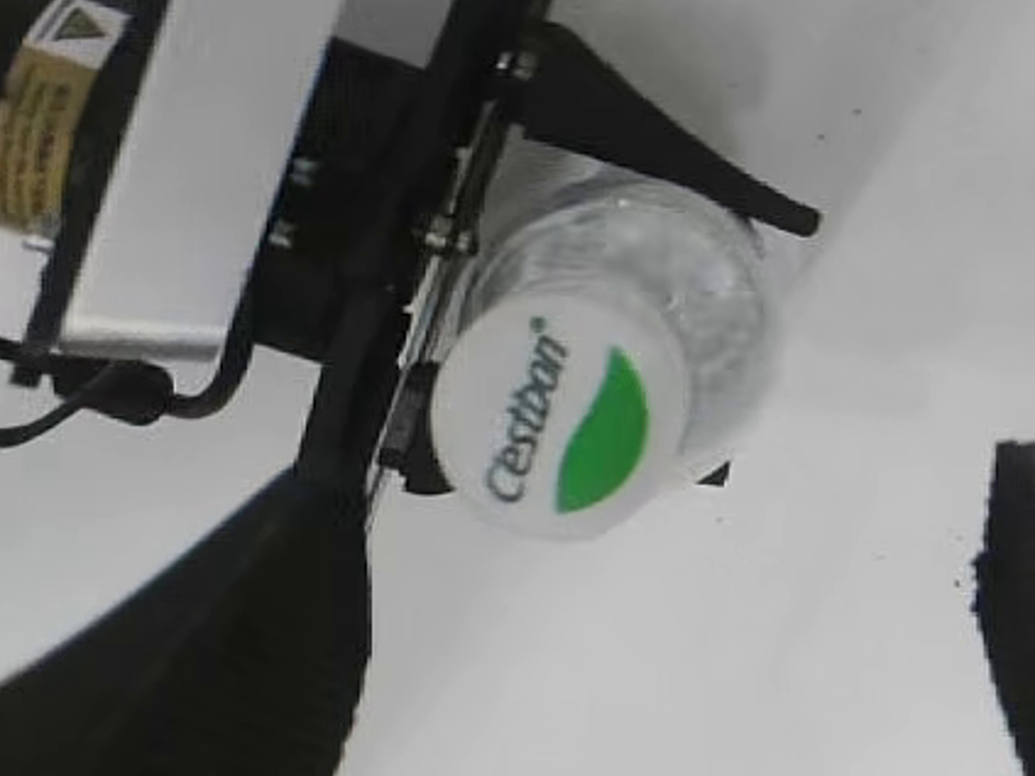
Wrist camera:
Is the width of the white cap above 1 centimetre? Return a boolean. true
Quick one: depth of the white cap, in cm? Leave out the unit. 14.3
